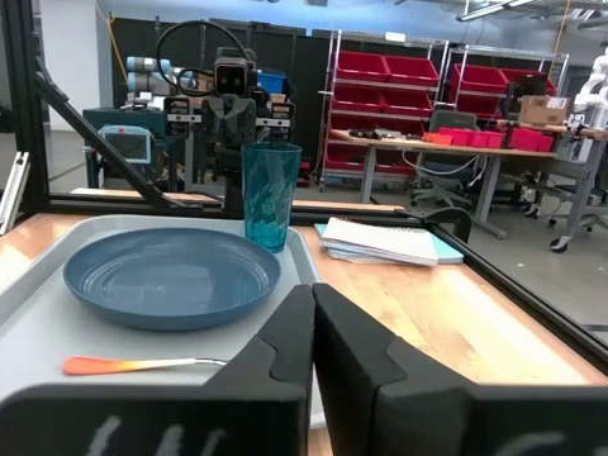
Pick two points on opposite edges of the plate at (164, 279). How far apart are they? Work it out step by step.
True size ~ 22.9 cm
Edge pixels: (65, 279), (278, 279)
Size in pixels = 278 - 65 = 213 px
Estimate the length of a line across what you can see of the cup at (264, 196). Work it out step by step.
True size ~ 6.9 cm
Edge pixels: (243, 196), (291, 196)
Size in pixels = 291 - 243 = 48 px
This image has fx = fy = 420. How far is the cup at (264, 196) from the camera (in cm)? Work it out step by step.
Distance from the camera = focal length * true size / size in pixels = 420 * 6.9 / 48 = 60.4 cm
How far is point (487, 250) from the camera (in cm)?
302.1
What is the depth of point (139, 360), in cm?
36.8
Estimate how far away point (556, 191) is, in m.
3.291
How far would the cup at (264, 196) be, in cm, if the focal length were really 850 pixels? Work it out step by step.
Distance from the camera = focal length * true size / size in pixels = 850 * 6.9 / 48 = 122.2 cm
